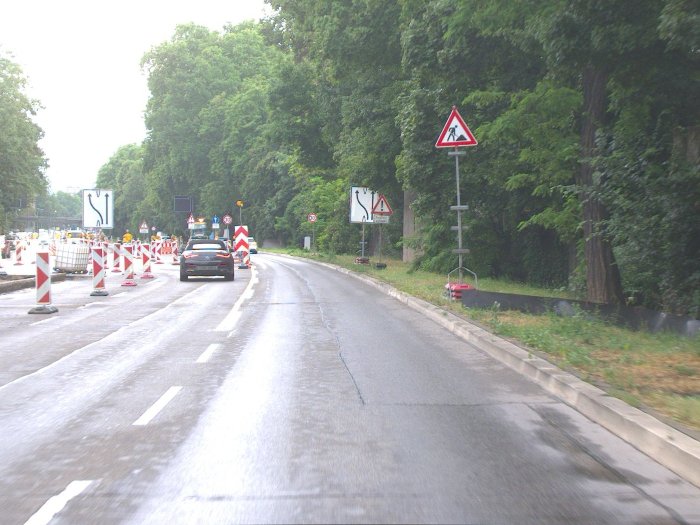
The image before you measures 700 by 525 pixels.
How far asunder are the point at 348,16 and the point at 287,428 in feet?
134

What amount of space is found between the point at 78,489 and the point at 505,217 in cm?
3671

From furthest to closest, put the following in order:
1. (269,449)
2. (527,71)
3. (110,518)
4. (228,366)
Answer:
1. (527,71)
2. (228,366)
3. (269,449)
4. (110,518)

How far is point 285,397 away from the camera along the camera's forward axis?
1426 cm

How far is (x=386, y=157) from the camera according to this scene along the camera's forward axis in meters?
64.0

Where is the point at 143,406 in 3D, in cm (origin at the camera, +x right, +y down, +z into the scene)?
(-187, 130, 1358)

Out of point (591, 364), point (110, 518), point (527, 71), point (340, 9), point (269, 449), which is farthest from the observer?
point (340, 9)

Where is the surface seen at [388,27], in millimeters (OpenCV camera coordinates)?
(1302, -7928, 50984)

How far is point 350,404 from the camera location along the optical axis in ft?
44.7

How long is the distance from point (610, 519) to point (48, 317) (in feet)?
67.9

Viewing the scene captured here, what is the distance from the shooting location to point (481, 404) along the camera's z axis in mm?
13950

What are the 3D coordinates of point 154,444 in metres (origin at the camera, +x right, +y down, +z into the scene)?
(-1.46, 1.35, 11.24)

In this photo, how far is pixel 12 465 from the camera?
10.2 m

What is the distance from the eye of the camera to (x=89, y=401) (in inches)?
554

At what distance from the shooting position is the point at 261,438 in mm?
11578

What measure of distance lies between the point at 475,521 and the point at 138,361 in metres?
10.7

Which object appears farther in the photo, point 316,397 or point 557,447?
point 316,397

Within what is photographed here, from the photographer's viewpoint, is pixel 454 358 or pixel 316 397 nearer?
pixel 316 397

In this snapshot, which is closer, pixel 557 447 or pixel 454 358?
pixel 557 447

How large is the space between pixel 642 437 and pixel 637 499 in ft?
7.48

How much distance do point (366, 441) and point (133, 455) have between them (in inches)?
73.7

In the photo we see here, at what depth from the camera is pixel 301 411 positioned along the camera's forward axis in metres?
13.2

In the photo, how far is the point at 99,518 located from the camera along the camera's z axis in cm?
813
